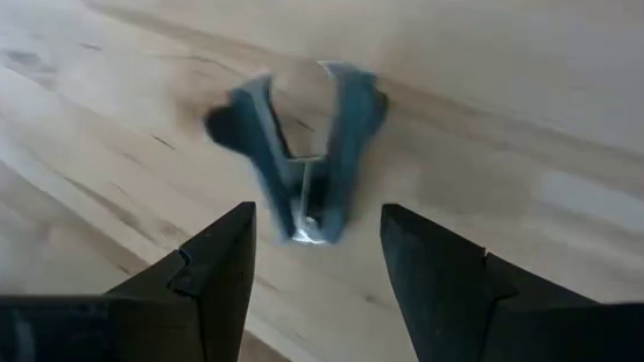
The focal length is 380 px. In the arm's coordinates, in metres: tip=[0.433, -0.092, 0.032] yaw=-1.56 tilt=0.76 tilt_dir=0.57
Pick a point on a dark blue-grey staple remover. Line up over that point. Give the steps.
Dark blue-grey staple remover: pixel (347, 143)
Where the gripper would land: (341, 231)
Gap right in the picture: about 0.004 m
Gap up in the picture: about 0.027 m
Picture right, in the arm's axes = (cos(yaw), sin(yaw)) = (cos(-1.56), sin(-1.56)) = (0.011, -1.000)
Picture up, in the arm's axes = (-sin(yaw), cos(yaw)) = (1.000, 0.011)
Move = gap right * picture right + gap up * picture up = 0.004 * (0.011, -1.000) + 0.027 * (1.000, 0.011) = (0.027, -0.004) m
Target = tip + move = (0.433, -0.092) + (0.027, -0.004) = (0.460, -0.096) m
Length of the move = sqrt(0.027^2 + (-0.004)^2) = 0.027 m
Lined up already (within 0.02 m)? 0.027 >= 0.02, so no
